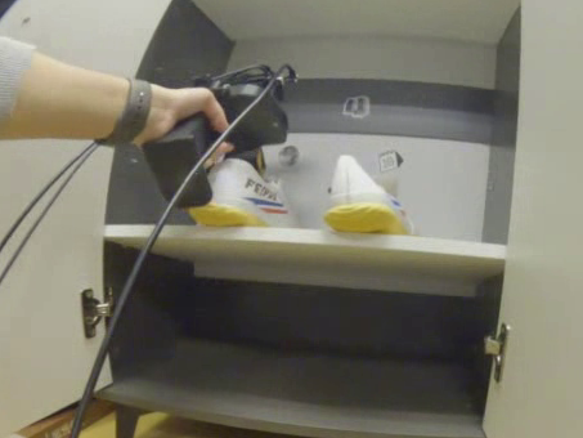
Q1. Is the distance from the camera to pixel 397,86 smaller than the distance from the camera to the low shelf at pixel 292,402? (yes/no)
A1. No.

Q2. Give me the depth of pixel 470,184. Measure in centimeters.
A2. Depth: 62.2 cm.

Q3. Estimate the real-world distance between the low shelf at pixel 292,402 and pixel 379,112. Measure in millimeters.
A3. I'd say 529 mm.

